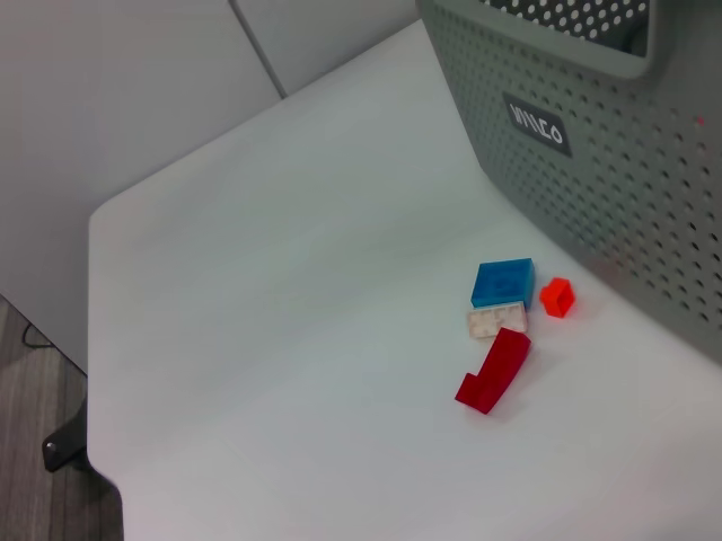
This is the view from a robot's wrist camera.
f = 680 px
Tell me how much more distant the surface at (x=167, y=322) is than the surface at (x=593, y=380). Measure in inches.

7.3 in

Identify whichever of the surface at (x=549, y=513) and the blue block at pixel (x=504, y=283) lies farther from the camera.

the blue block at pixel (x=504, y=283)

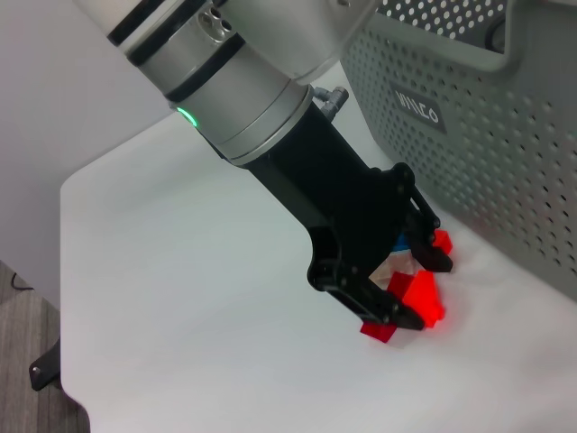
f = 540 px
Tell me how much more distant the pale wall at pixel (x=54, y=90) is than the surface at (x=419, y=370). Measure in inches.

13.2 in

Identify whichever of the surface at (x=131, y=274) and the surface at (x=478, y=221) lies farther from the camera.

the surface at (x=131, y=274)

